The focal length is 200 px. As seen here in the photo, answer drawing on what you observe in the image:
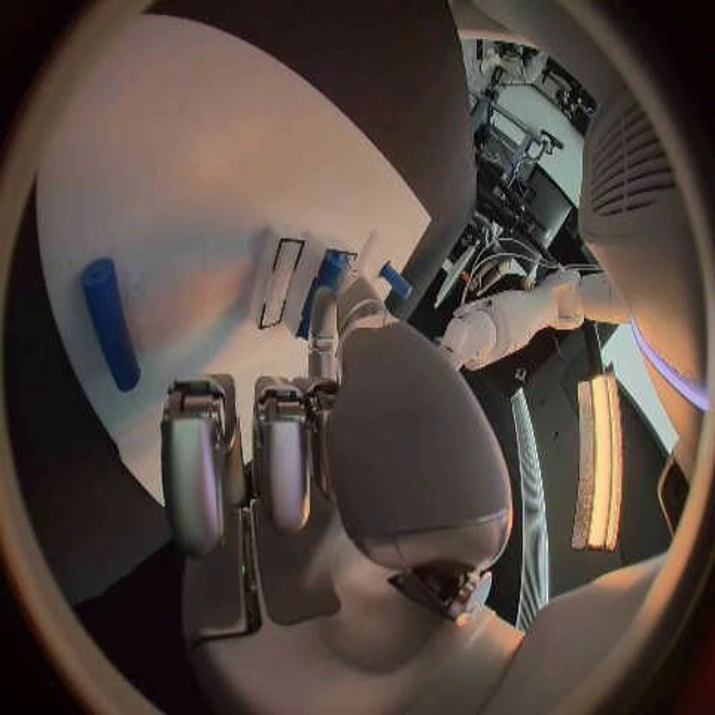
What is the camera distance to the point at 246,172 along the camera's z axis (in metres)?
0.071

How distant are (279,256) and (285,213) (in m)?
0.022

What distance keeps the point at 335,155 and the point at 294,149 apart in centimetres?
3.1

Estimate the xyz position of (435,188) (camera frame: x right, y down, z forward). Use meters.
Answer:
(0.115, -0.188, 0.231)

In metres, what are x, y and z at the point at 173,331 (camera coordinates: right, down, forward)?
(-0.099, -0.011, 0.085)

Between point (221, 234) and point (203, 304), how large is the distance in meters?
0.034

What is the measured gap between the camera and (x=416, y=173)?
174 mm

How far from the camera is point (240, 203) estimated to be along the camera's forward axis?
0.079m

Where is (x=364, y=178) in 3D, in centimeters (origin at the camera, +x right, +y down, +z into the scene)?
(0.8, -10.8, 12.9)

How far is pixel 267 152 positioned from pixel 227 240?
40 mm

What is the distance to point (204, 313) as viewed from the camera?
0.098 m

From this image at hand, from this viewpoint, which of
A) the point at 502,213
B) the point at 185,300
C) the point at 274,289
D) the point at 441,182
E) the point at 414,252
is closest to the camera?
the point at 185,300

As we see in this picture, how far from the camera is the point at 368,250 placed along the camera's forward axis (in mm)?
201

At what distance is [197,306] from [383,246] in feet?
0.640

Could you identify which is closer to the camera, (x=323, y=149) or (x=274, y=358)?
(x=323, y=149)

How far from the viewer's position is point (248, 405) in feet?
0.636

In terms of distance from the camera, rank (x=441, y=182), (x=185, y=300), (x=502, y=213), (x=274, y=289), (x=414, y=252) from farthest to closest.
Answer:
(x=502, y=213) > (x=414, y=252) > (x=441, y=182) > (x=274, y=289) > (x=185, y=300)

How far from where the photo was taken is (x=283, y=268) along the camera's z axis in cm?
11.4

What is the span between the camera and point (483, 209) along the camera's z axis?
0.529 m

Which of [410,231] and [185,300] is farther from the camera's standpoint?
[410,231]

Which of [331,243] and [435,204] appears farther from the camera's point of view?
[435,204]

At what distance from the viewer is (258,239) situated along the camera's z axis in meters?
0.100
